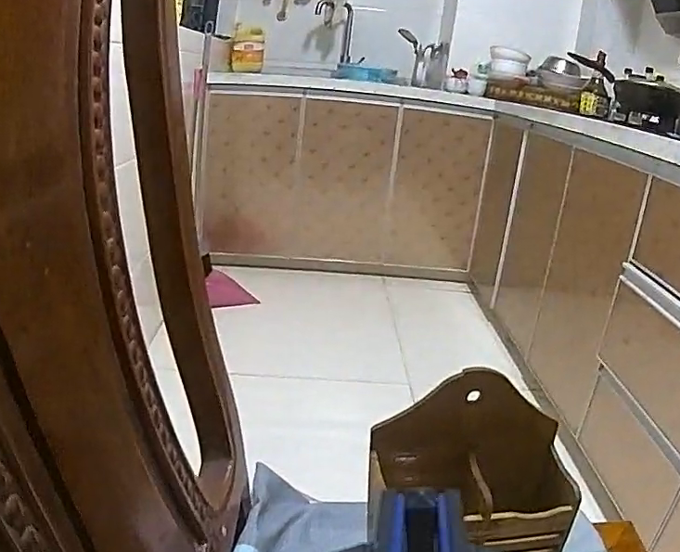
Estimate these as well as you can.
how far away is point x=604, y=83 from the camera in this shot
186.6 centimetres.
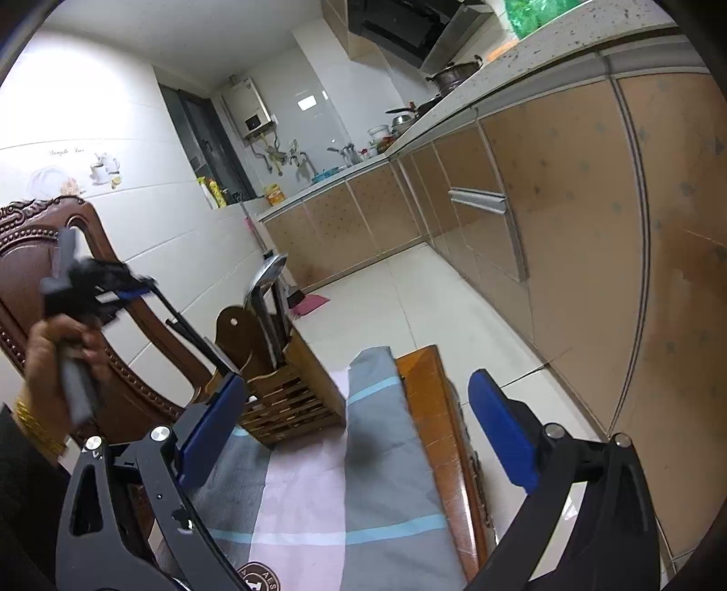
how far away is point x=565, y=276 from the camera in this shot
45.4 centimetres.
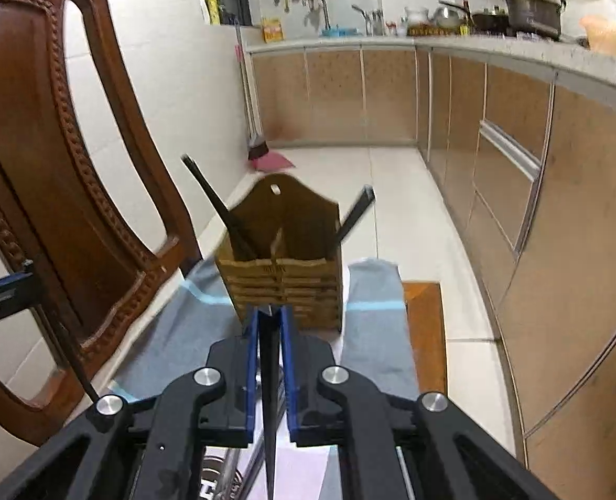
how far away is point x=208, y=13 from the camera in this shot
132.6 centimetres.
